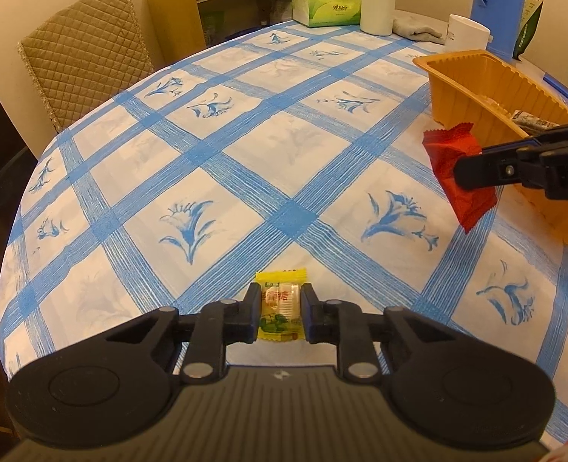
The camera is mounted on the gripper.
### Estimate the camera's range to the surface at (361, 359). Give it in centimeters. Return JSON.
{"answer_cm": 6.5}

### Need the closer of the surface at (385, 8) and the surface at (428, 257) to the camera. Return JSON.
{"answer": "surface at (428, 257)"}

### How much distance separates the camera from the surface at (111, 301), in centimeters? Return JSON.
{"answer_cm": 17.7}

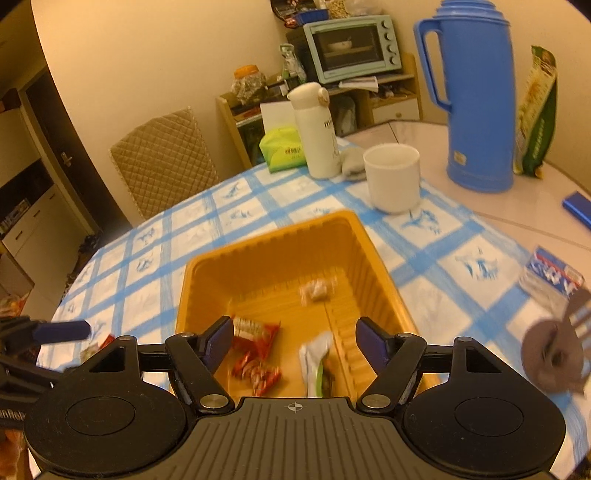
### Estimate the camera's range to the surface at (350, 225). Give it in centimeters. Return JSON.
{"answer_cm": 30.4}

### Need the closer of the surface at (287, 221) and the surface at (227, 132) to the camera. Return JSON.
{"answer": "surface at (287, 221)"}

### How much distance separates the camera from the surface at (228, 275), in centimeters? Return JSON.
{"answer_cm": 34.3}

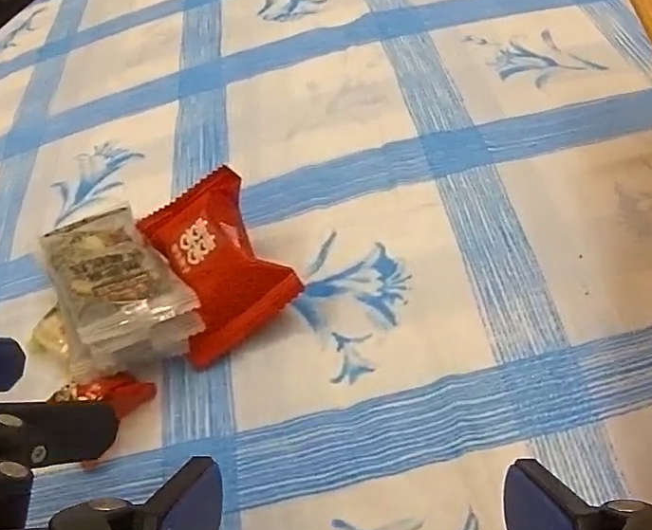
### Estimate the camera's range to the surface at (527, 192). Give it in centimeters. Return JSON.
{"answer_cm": 26.6}

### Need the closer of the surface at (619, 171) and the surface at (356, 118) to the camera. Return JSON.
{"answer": "surface at (619, 171)"}

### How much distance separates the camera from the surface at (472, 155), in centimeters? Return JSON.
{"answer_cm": 28.7}

